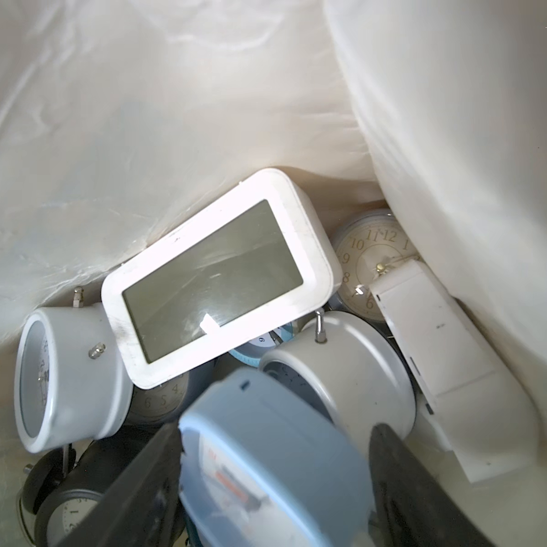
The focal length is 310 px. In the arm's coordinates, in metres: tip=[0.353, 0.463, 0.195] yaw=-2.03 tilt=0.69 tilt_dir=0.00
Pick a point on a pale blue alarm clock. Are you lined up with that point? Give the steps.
Pale blue alarm clock: at (273, 474)
Where the gripper would land if lowered vertically: (291, 427)
Error right in the picture ~ -0.001 m
Error up in the picture ~ -0.008 m
Picture right, in the arm's axes = (cos(yaw), sin(yaw)) = (cos(-2.03), sin(-2.03)) = (-0.443, -0.896)
Picture up, in the arm's axes = (-sin(yaw), cos(yaw)) = (0.896, -0.443)
Move = error right * picture right + error up * picture up = -0.001 * (-0.443, -0.896) + (-0.008) * (0.896, -0.443) = (-0.007, 0.004) m
Target = tip + move = (0.353, 0.463) + (-0.007, 0.004) = (0.346, 0.467) m
Distance to move = sqrt((-0.007)**2 + 0.004**2) = 0.008 m
Lined up (within 0.02 m)? 0.008 < 0.02, so yes
